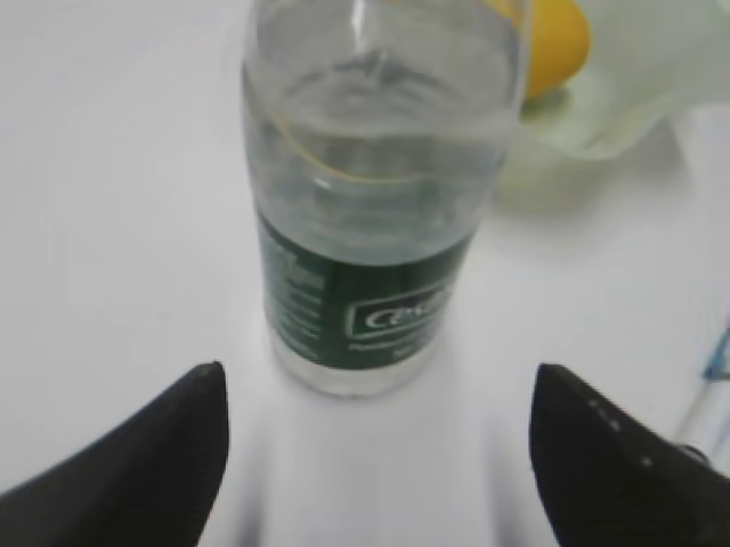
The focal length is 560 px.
gripper translation to the bottle near (366, 204) ... left by 0 cm / up by 5 cm / forward by 1 cm
